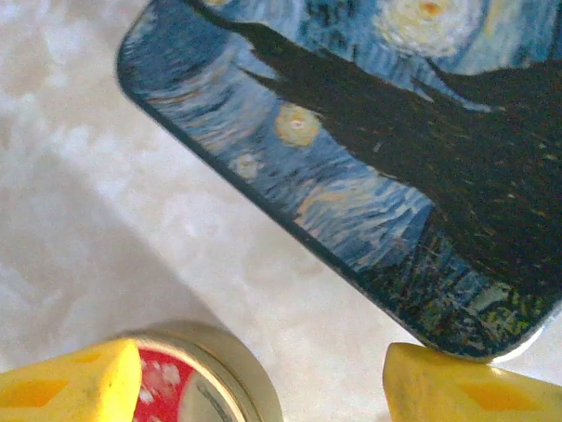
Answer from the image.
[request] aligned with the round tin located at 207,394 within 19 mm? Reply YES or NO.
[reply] NO.
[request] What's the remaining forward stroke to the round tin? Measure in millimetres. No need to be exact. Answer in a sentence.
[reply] To be level with the round tin, the gripper must still advance 21 mm.
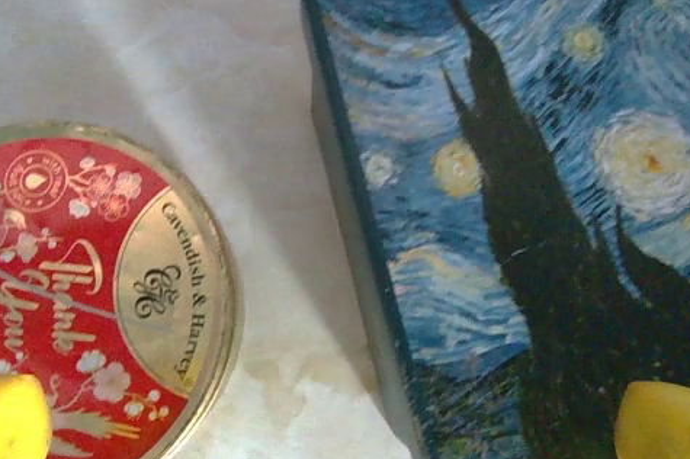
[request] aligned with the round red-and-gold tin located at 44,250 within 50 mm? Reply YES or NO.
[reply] NO.
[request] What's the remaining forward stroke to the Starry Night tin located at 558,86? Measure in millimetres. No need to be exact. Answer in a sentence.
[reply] To be level with the Starry Night tin located at 558,86, the gripper must still advance 50 mm.
